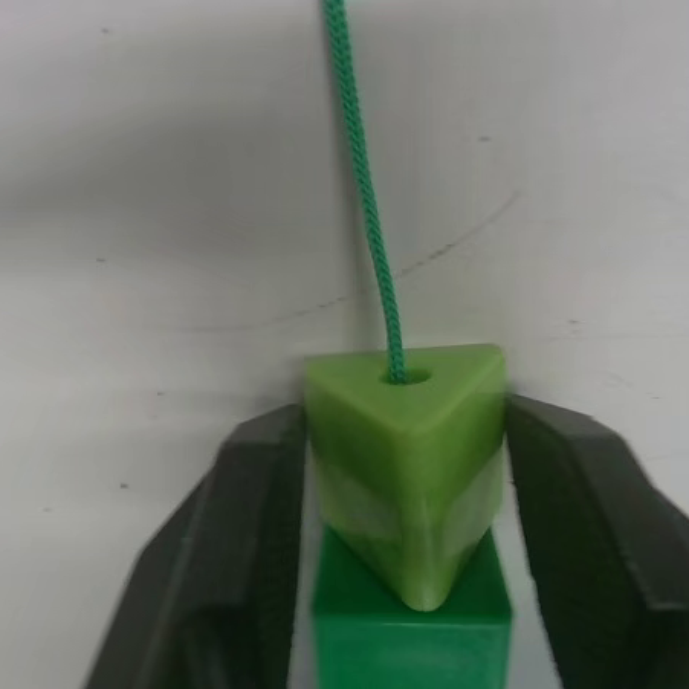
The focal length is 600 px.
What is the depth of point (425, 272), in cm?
9.8
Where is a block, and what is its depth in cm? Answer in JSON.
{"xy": [408, 454], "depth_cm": 7.7}
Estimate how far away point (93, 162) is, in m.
0.09
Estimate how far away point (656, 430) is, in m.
0.10
